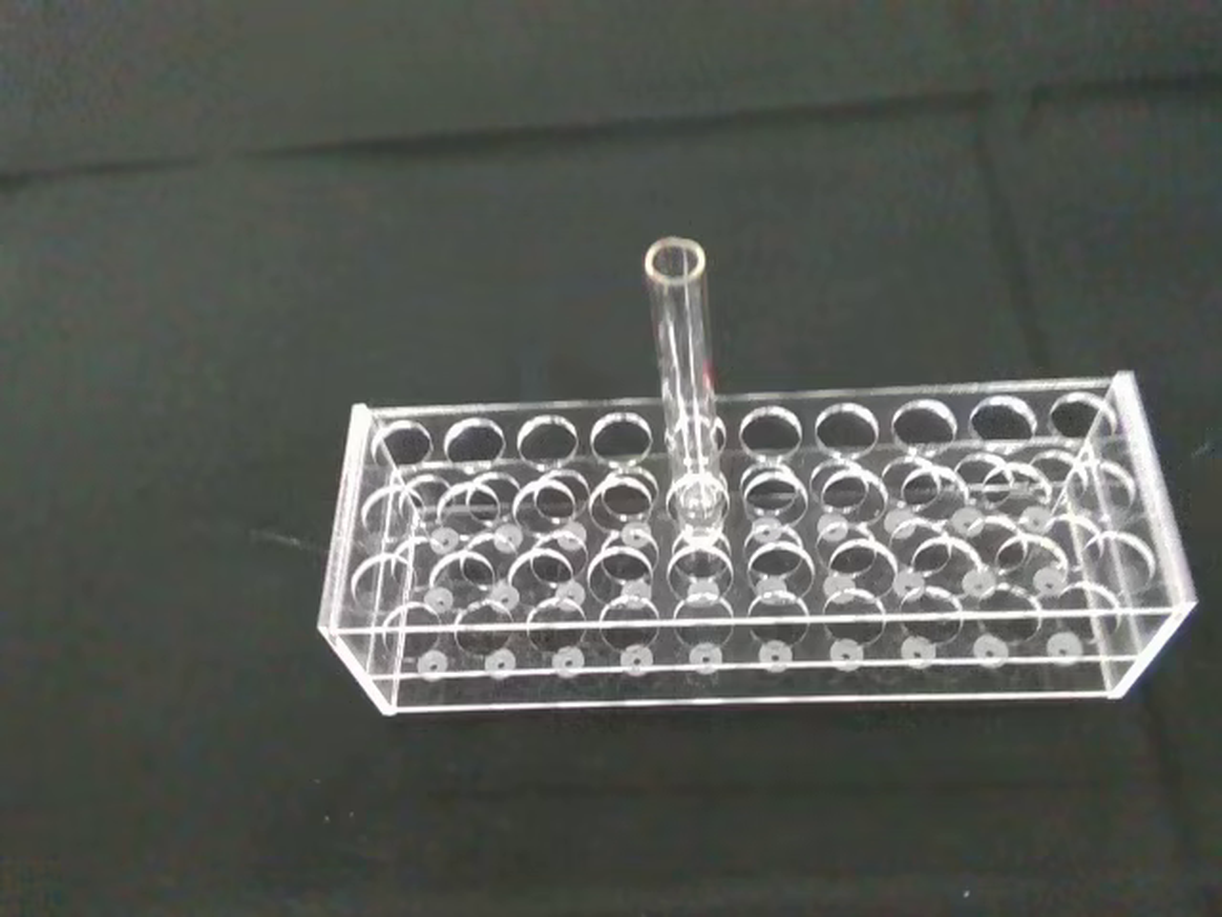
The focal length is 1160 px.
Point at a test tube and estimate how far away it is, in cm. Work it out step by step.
Location: (673, 258)
Opposite edges: (660, 385), (712, 381)
Apparent size = sqrt((712 - 660)**2 + (385 - 381)**2) = 52 px
Physical size ~ 1.5 cm
Depth = focal length * physical size / apparent size = 1160 * 1.5 / 52 = 33.5 cm
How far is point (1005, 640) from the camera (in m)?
0.377
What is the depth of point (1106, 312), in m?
0.468
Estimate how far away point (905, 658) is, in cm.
38.7
